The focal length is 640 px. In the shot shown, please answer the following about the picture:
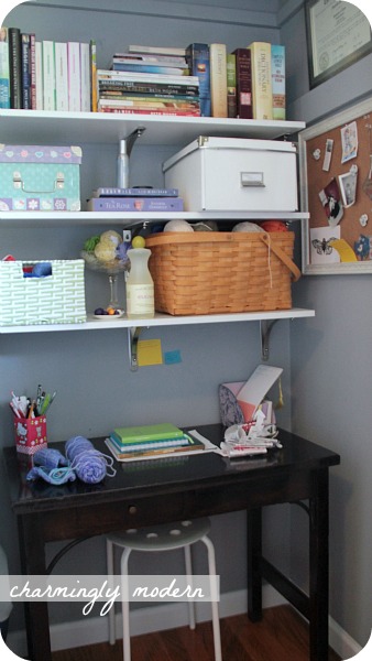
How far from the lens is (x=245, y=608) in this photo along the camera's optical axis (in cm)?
245

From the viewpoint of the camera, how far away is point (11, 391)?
2.12 meters

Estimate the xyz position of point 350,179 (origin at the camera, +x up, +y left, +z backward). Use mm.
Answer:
(467, -507, -1972)

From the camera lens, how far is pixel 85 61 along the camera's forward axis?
189 centimetres

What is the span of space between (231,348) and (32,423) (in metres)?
0.80

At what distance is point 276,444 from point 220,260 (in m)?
0.61

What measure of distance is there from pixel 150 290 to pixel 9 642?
1.30 meters

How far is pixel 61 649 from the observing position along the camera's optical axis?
2.23m

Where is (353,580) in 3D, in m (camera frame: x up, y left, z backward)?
(-0.81, -0.54, -2.07)

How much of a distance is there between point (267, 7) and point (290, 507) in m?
1.87

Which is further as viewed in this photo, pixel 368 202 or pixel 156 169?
pixel 156 169

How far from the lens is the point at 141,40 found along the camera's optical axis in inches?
86.2

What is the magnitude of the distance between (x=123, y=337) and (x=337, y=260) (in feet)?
2.52

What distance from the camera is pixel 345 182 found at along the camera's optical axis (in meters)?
2.00

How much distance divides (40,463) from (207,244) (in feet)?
2.69

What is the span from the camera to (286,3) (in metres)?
2.27

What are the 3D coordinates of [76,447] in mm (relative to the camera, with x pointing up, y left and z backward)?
(-347, 325, -1896)

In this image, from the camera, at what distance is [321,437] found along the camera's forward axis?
2.25 meters

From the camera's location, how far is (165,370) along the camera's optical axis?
2293mm

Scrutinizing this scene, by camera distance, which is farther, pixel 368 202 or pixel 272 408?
pixel 272 408

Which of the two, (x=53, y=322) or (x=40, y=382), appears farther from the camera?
(x=40, y=382)
